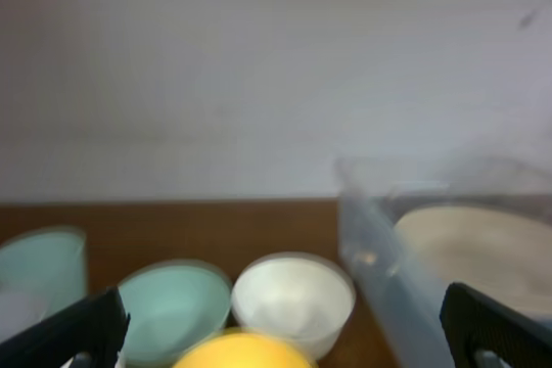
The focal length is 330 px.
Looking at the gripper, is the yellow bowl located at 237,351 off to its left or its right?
left
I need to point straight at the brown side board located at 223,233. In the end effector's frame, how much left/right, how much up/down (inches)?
left 4.0 in, then down 9.1 in
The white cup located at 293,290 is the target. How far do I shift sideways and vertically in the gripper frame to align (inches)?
right 0.3 in, then down 8.3 in
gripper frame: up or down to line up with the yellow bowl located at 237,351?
down
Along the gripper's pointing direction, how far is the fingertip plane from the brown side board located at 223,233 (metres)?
roughly 0.370 m
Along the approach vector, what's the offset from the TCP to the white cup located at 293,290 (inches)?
roughly 8.9 in
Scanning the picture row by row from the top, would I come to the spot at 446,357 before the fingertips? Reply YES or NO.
NO
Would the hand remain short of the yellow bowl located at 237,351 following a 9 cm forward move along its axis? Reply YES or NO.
YES
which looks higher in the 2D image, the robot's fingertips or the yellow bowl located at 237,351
the robot's fingertips
